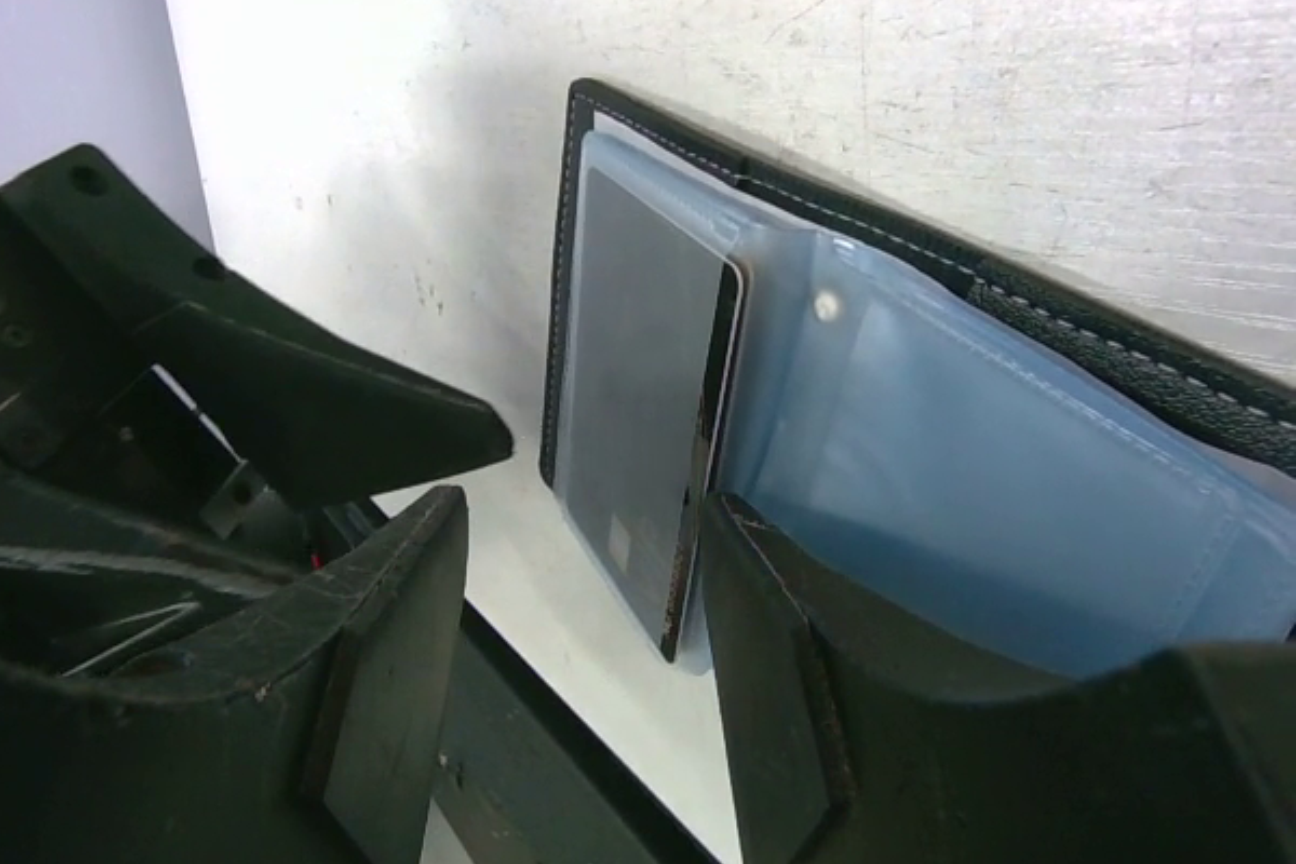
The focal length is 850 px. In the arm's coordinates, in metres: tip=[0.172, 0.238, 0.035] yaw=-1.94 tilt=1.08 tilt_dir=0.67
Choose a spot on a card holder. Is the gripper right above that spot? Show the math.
Card holder: pixel (934, 454)
Where the gripper would land: (670, 479)
Error right in the picture ≈ 0.050 m
Error up in the picture ≈ 0.025 m
Picture right, in the arm's axes = (cos(yaw), sin(yaw)) = (cos(-1.94), sin(-1.94)) = (-0.361, -0.933)
Picture up, in the arm's axes = (-sin(yaw), cos(yaw)) = (0.933, -0.361)
Move = error right × picture right + error up × picture up = 0.050 × (-0.361, -0.933) + 0.025 × (0.933, -0.361) = (0.005, -0.056) m
Goal = tip + move = (0.172, 0.238) + (0.005, -0.056) = (0.177, 0.182) m
Length of the move = √(0.005² + (-0.056)²) = 0.056 m
Lined up (within 0.02 m)? 0.056 ≥ 0.02, so no
